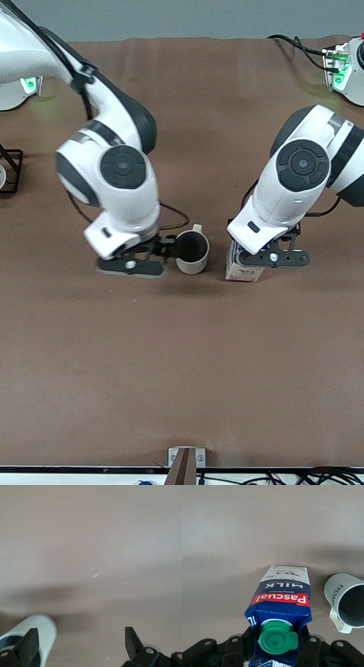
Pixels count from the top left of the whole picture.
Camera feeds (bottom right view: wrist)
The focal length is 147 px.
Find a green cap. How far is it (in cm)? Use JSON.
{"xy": [278, 637], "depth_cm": 12.7}
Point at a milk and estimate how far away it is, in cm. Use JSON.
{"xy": [279, 614], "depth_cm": 13.1}
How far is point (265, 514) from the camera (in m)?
0.30
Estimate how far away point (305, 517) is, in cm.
30.2
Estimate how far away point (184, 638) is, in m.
0.36
